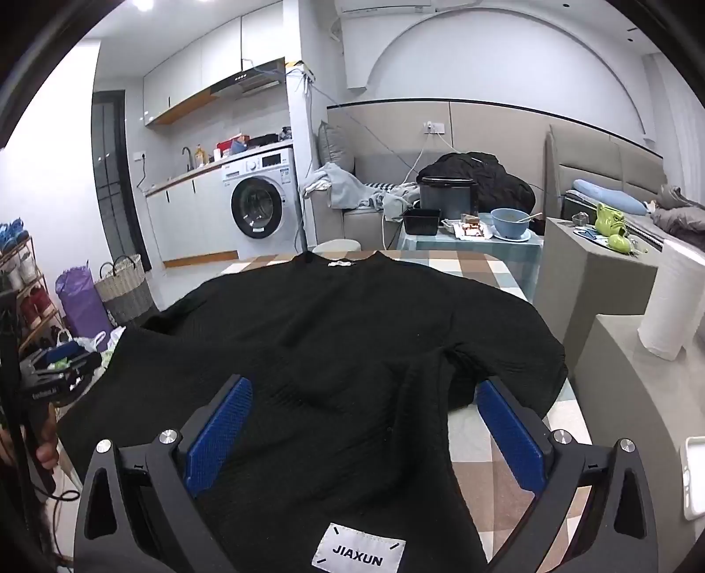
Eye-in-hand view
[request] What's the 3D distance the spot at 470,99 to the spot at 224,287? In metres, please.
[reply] Approx. 2.51 m
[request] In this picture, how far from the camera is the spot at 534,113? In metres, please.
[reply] Approx. 1.69 m
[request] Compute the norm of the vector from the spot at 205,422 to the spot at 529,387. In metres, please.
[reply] Approx. 0.28 m
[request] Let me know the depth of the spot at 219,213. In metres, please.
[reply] Approx. 2.02 m
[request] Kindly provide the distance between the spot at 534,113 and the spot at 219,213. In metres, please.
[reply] Approx. 3.08 m
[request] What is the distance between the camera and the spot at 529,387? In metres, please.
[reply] Approx. 0.23 m
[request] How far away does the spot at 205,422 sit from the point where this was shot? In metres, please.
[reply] Approx. 0.07 m
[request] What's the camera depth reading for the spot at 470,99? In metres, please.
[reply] Approx. 1.76 m
